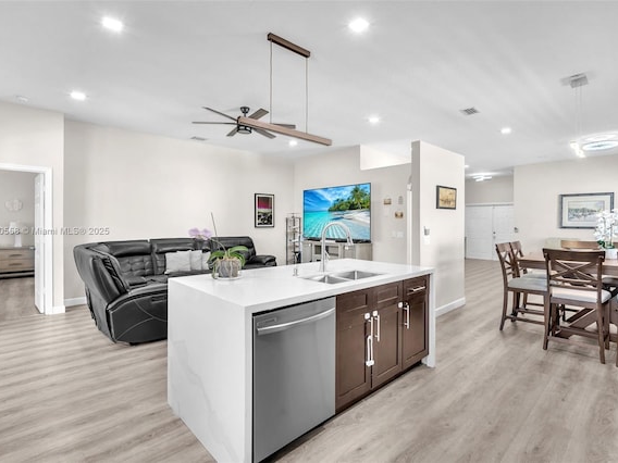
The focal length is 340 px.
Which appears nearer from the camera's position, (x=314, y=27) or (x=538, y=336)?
(x=314, y=27)

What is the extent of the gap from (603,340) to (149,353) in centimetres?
425

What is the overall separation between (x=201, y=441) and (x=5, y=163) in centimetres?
448

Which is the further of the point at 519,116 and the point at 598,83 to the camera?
the point at 519,116

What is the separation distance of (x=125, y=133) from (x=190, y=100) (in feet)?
7.08

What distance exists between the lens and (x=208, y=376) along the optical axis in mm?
1900

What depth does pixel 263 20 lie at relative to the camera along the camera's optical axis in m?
2.50

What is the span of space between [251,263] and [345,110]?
336 cm

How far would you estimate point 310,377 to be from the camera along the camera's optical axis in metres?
1.95

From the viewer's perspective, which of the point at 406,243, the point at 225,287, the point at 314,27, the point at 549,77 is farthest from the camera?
the point at 406,243

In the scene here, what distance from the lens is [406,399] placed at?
7.99ft

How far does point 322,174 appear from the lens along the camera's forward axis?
7.32 m

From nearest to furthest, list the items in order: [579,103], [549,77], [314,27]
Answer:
[314,27] < [549,77] < [579,103]

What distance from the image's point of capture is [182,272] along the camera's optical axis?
5426 millimetres

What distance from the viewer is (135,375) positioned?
9.39ft

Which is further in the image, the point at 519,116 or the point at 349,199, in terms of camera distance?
the point at 349,199

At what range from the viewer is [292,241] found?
25.8ft

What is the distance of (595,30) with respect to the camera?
2527 mm

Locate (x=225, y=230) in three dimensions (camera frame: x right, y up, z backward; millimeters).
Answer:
(-1686, 10, -6922)

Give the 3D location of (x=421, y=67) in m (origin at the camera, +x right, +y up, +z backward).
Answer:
(1.08, 1.56, -3.21)

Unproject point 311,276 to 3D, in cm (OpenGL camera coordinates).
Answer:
(2, -35, -261)

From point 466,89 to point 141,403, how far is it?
4.23 metres

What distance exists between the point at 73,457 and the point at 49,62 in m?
3.34
